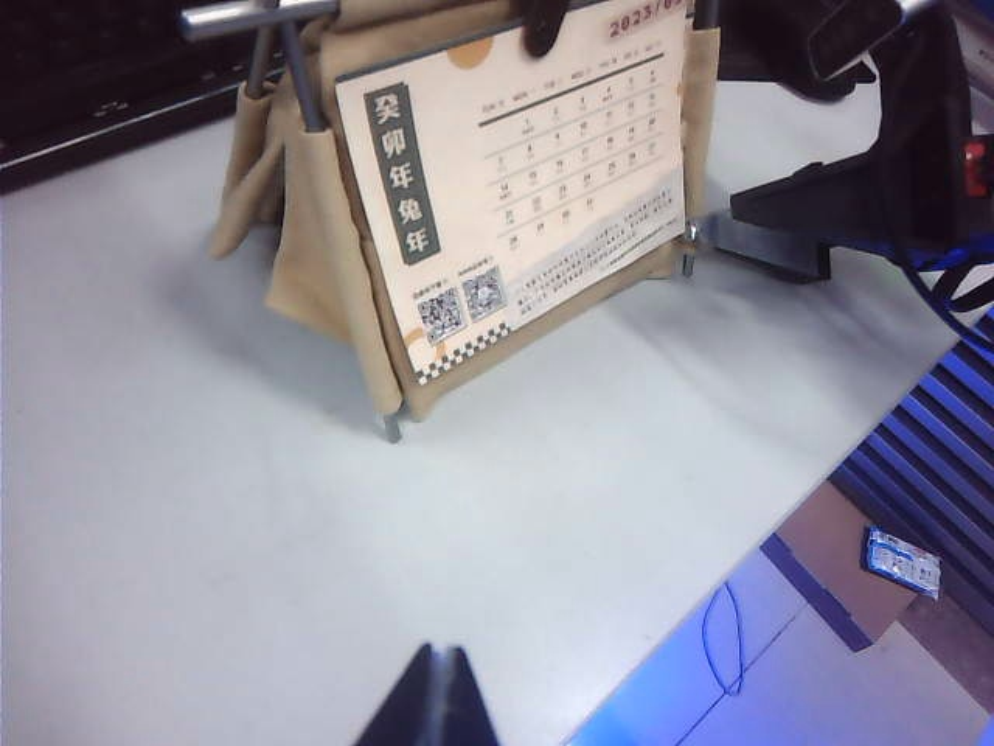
Suppose the page near 528,187 is centered in the frame; which way should the camera turn to center the calendar near 312,264 instead, right or left? -> left
Suppose the page near 528,187 gets carried past the calendar near 312,264 to its far side. Would it go right or left across the image? -> left
